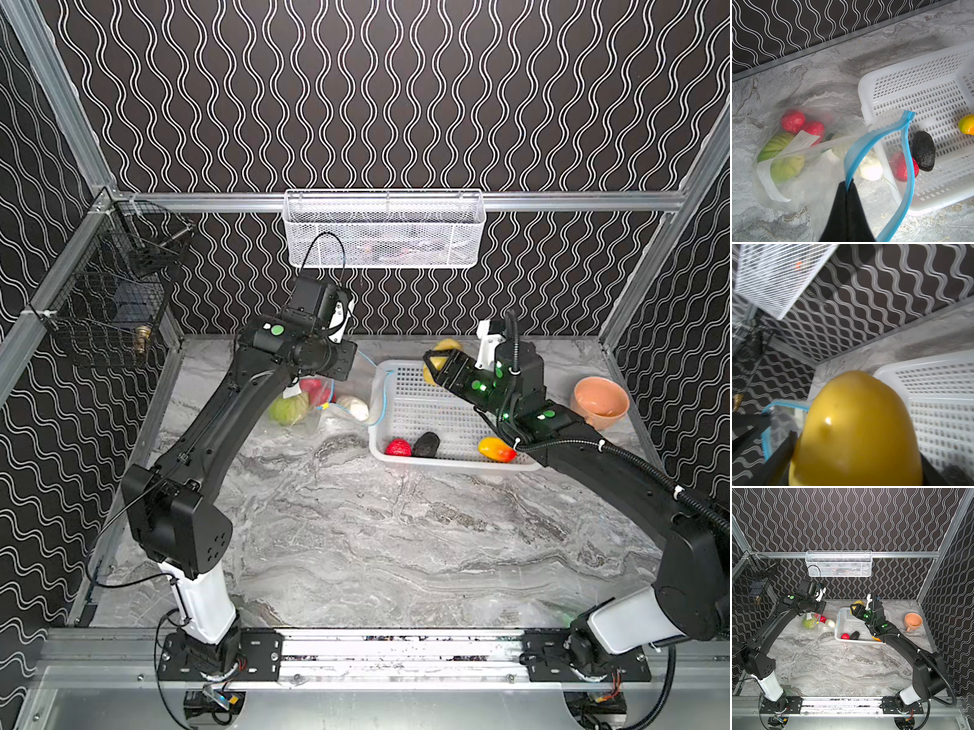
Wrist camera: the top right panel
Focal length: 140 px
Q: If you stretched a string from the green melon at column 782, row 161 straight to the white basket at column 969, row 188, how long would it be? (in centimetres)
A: 34.9 centimeters
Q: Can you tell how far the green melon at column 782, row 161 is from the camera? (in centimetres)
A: 26.7 centimeters
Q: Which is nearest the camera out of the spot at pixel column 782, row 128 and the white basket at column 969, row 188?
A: the white basket at column 969, row 188
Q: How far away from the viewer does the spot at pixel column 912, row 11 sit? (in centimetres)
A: 46.8 centimeters
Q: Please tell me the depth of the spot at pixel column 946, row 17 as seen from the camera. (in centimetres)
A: 44.7 centimeters
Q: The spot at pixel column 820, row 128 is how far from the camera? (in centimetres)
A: 32.1 centimeters
